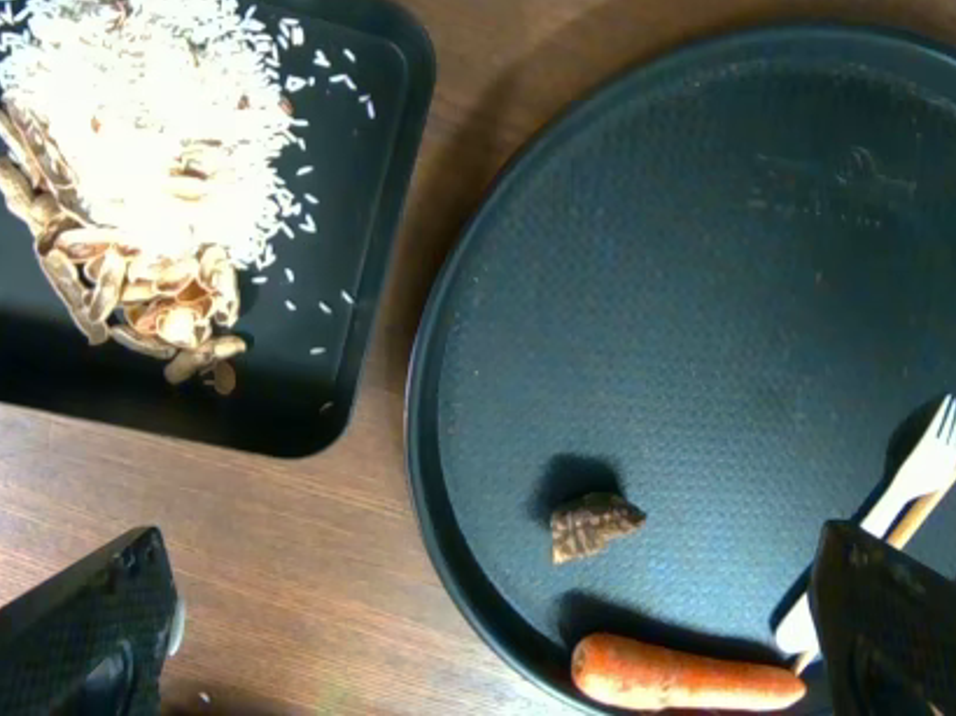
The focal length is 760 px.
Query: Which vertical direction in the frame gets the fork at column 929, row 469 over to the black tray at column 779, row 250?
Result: up
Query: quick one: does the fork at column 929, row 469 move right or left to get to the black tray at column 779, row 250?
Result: left
